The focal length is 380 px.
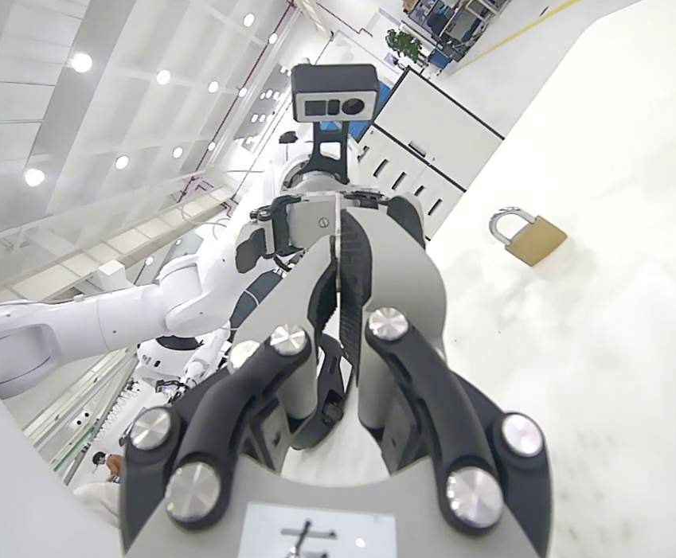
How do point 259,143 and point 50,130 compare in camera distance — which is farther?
point 259,143

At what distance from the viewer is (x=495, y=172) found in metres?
0.571

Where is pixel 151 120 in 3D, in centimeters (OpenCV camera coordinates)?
(-244.6, -209.1, 467.9)

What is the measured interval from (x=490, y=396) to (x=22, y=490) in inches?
18.02

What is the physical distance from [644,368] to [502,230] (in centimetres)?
26.7

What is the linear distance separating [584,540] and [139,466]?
22.8cm

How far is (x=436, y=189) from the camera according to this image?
7.138ft

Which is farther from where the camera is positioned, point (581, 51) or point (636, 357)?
point (581, 51)

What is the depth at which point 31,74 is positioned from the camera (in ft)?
9.343

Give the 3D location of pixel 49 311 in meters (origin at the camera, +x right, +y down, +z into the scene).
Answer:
(-0.403, 0.048, 0.510)

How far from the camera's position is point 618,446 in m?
0.211

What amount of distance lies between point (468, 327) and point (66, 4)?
4.020m

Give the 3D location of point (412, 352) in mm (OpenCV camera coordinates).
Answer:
(16, 15, 83)

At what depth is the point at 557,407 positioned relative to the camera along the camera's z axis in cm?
26.0

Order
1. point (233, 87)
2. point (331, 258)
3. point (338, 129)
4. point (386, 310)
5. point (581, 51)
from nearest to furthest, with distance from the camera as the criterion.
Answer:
point (386, 310) < point (331, 258) < point (338, 129) < point (581, 51) < point (233, 87)

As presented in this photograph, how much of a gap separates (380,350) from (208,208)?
656.5 centimetres

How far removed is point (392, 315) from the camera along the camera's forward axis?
0.297 ft

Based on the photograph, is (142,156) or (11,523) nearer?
(11,523)

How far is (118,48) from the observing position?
345.4cm

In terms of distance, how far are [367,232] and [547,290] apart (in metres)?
0.281

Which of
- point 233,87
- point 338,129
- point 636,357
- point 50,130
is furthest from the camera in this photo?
point 233,87

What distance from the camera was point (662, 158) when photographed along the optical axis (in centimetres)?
28.5

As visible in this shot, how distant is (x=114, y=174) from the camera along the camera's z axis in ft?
15.480
